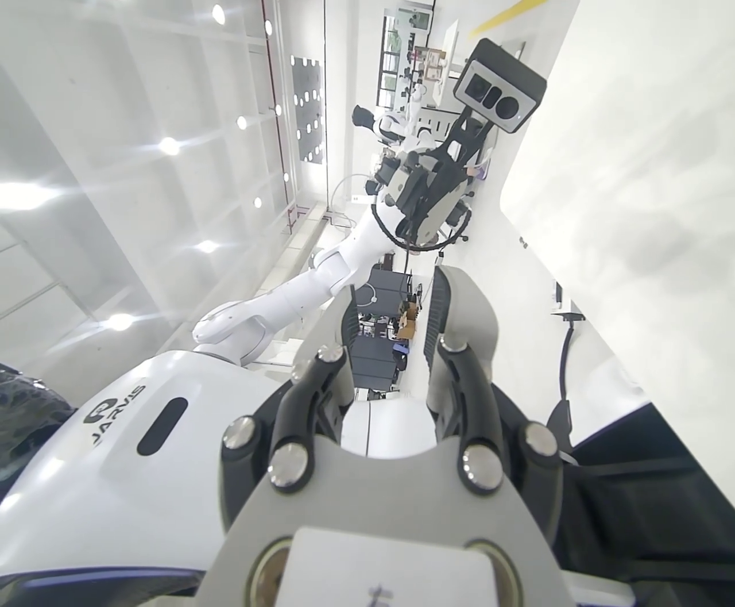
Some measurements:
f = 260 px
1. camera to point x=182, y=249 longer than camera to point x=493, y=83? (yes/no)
yes
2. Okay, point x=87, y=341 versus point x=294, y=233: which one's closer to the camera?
point x=87, y=341
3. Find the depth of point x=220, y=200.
Around 5.33 m.
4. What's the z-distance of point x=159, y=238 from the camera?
The depth is 4.35 m.
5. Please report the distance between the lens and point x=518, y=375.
The camera is 1.53 m from point x=518, y=375.
